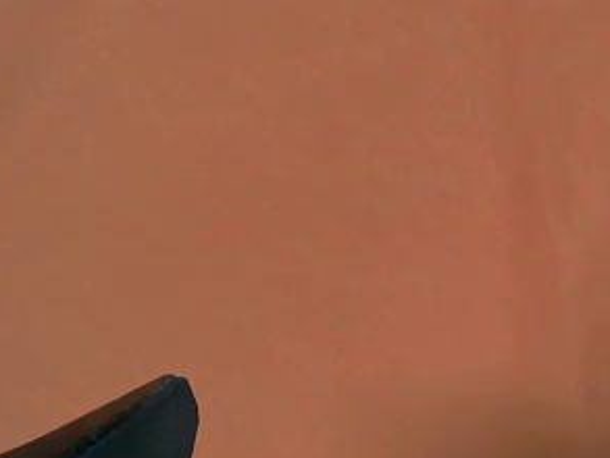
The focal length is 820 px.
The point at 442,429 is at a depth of 0.25 metres.
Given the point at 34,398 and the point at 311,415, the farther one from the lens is the point at 34,398.
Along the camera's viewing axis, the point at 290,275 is 0.28 metres out.
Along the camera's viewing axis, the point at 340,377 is 0.27 metres out.
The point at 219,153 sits 0.29 metres from the camera.
